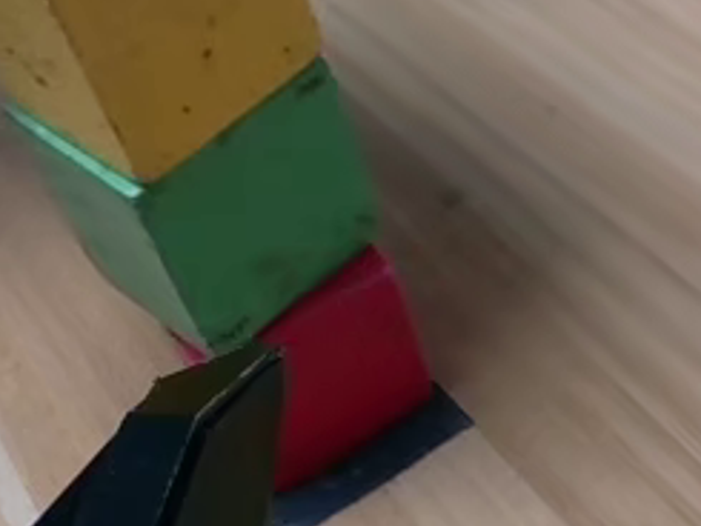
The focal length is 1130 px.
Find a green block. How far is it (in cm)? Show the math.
Position in the image: (261, 215)
Opposite edges: (77, 233), (371, 189)
Apparent size = √((371 - 77)² + (233 - 189)²) = 297 px
True size ≈ 5.1 cm
Depth = focal length · true size / apparent size = 1130 · 5.1 / 297 = 19.4 cm
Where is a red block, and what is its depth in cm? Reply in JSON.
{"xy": [359, 378], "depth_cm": 20.8}
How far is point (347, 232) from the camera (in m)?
0.197
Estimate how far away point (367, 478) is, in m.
0.215
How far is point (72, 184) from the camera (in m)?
0.180
